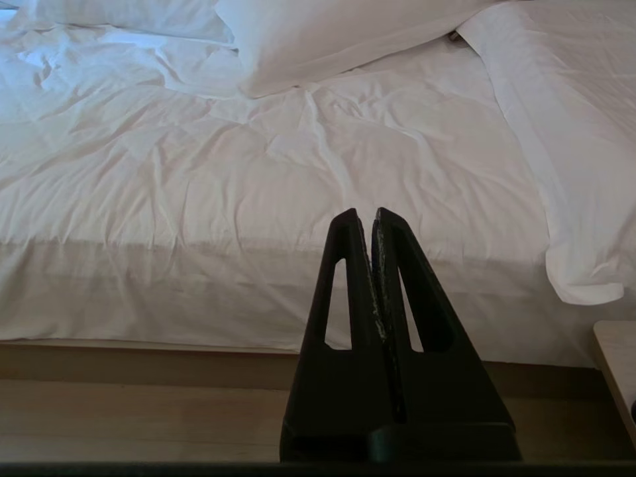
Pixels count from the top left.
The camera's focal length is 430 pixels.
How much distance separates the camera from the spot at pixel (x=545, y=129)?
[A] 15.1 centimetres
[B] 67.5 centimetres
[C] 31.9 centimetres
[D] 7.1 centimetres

B

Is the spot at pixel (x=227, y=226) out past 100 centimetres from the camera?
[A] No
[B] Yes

A

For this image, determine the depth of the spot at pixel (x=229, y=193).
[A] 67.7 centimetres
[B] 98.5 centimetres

A

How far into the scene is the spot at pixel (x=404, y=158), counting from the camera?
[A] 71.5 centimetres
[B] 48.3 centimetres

A

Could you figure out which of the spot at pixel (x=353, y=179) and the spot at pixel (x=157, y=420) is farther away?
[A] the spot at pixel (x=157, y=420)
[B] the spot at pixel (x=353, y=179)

A

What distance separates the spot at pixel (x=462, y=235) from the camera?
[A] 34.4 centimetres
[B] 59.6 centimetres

B

